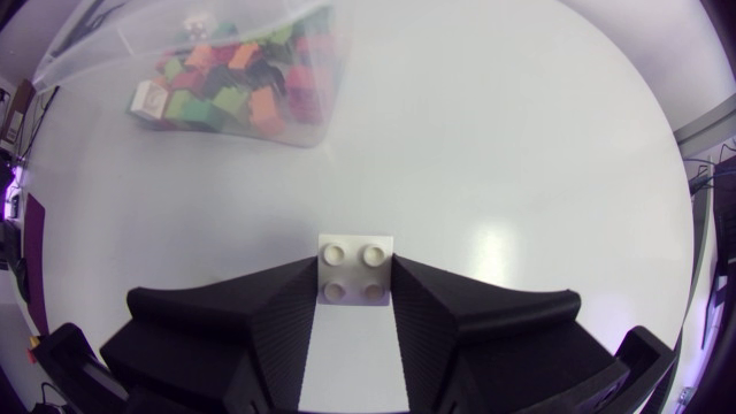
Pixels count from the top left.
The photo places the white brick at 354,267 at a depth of 10 centimetres.
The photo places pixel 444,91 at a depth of 23 centimetres.
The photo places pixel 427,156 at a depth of 22 centimetres.
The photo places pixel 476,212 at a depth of 21 centimetres.
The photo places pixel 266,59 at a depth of 10 centimetres.
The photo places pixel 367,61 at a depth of 24 centimetres.
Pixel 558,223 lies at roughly 20 centimetres from the camera.
